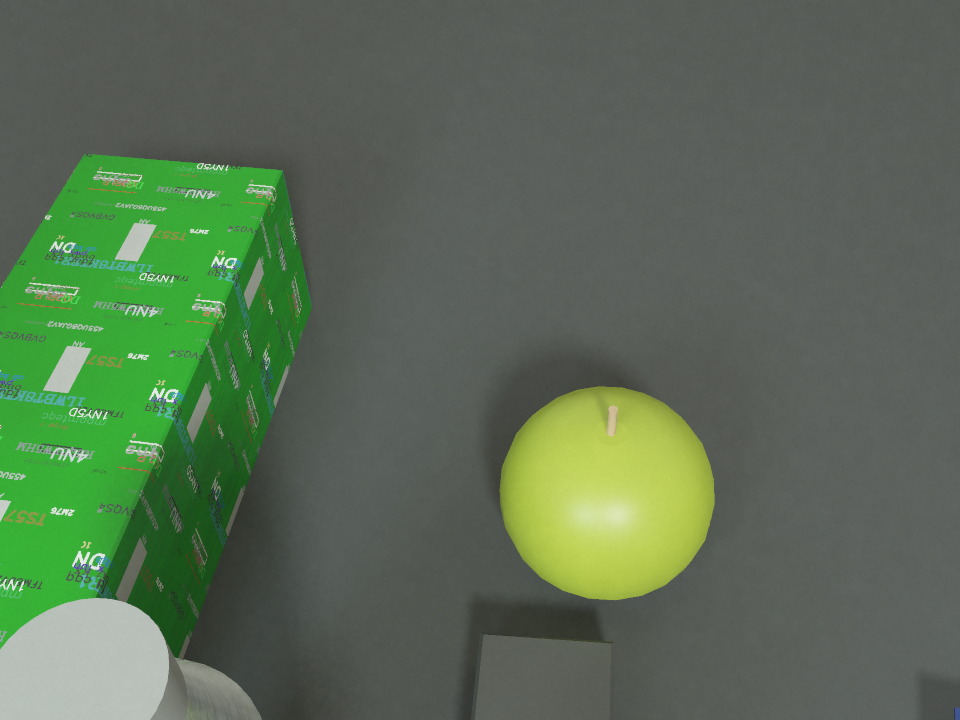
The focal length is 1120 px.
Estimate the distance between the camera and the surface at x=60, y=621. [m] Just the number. 0.187
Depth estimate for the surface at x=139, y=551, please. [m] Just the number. 0.288
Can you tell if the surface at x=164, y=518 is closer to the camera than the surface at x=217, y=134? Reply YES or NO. YES
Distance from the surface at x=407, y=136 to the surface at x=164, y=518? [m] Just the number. 0.236
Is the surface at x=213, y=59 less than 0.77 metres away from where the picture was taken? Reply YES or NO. YES
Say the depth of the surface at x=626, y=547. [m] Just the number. 0.297
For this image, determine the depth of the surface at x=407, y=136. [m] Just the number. 0.484
